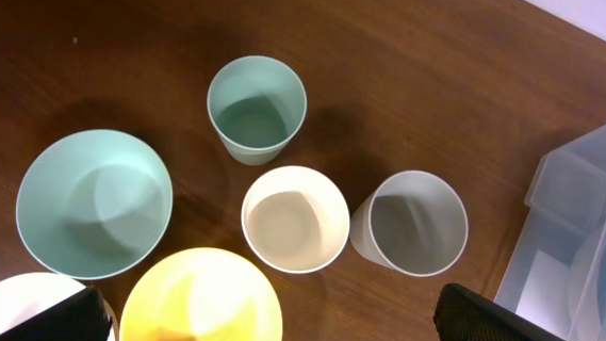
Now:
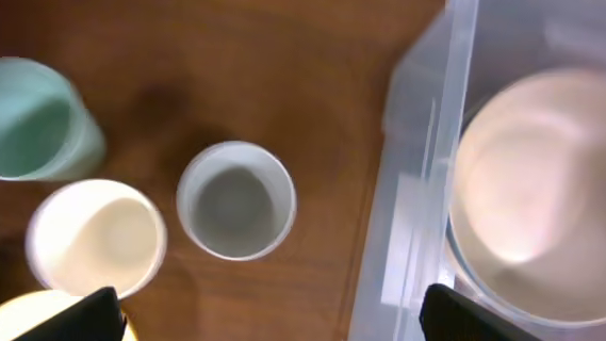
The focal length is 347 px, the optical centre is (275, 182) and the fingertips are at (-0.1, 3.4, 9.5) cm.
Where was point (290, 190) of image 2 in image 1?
[464, 230]
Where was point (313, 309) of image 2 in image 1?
out of view
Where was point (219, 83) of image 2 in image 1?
[389, 122]
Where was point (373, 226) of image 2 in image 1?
[503, 288]
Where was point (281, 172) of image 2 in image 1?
[458, 210]
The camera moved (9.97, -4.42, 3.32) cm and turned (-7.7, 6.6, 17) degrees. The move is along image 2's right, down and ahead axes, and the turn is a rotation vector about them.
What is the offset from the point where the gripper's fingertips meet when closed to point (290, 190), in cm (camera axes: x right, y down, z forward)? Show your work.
In image 1: (464, 230)
Lens distortion: small
Without the rotation = (464, 230) rotated by (7.7, -6.6, -17) degrees = (414, 134)
Disparity in x = 414 - 290 = 124 px
Pixels from centre = 414 - 275 = 139 px
Depth = (focal length * move right - pixels from centre * move ahead) / disparity = (347 * 9.97 - 139 * 3.32) / 124 = (3459.59 - 461.48) / 124 = 2998.11 / 124 = 24.2 cm
Right of the camera = (x - centre x) * depth / focal length = (290 - 275) * 24.2 / 347 = 1.0 cm
Down from the camera = (y - centre y) * depth / focal length = (190 - 182) * 24.2 / 347 = 0.6 cm
Offset = (right, down, depth) - fingertips = (1.0, 0.6, 24.2) - (-0.1, 3.4, 9.5) = (1.1, -2.8, 14.7) cm
Between the fingers? no
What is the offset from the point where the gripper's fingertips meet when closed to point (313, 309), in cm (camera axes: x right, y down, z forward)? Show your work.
In image 1: out of view, so can't triangulate
Estimated depth: about 31.4 cm
Right of the camera = (x - centre x) * depth / focal length = (313 - 275) * 31.4 / 347 = 3.4 cm
Down from the camera = (y - centre y) * depth / focal length = (309 - 182) * 31.4 / 347 = 11.5 cm
Offset = (right, down, depth) - fingertips = (3.4, 11.5, 31.4) - (-0.1, 3.4, 9.5) = (3.5, 8.1, 21.9) cm
Between the fingers? no
